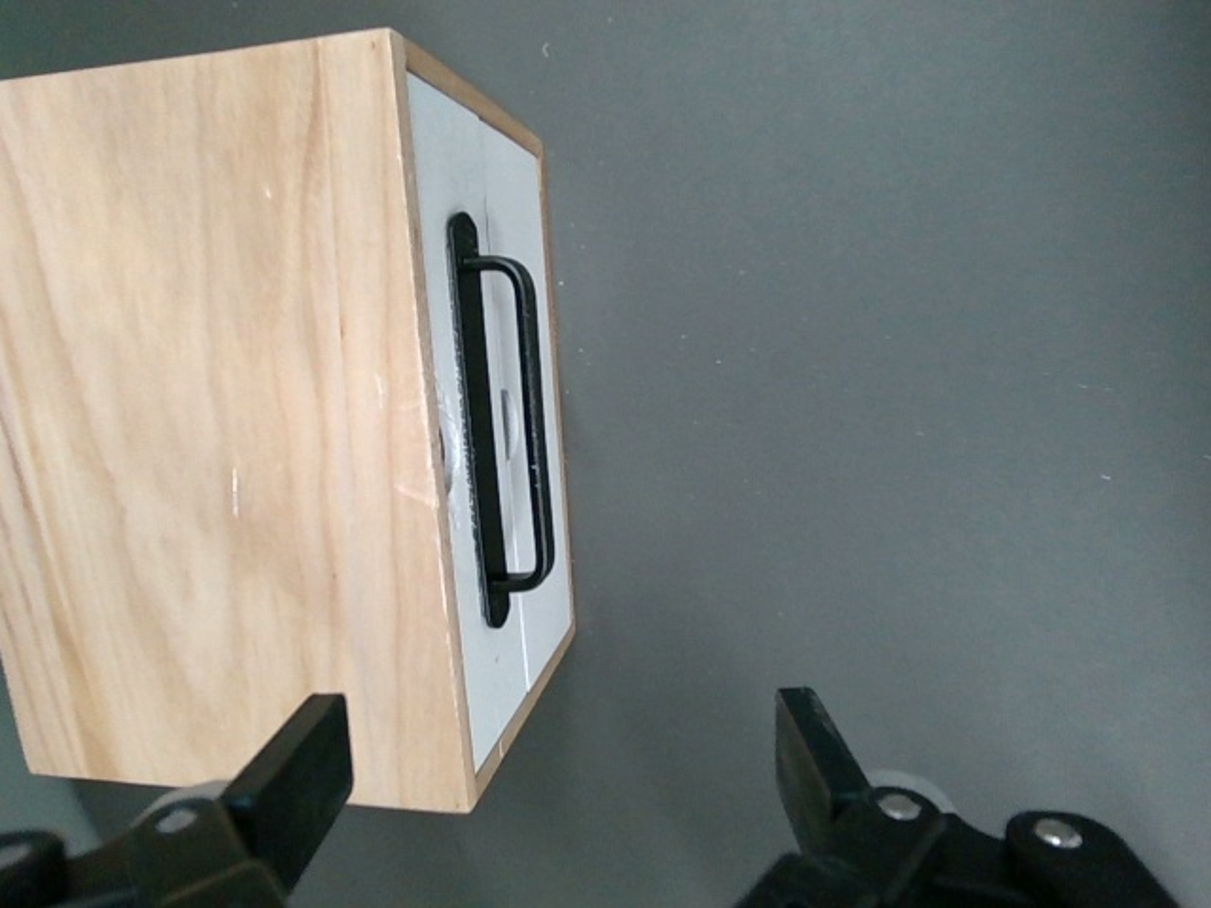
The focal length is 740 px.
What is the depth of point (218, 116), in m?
0.301
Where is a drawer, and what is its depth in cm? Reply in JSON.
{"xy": [246, 511], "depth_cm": 33.6}
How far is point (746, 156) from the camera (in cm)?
46.0
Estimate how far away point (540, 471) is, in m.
0.372
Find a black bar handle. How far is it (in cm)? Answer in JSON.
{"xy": [468, 263], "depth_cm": 33.9}
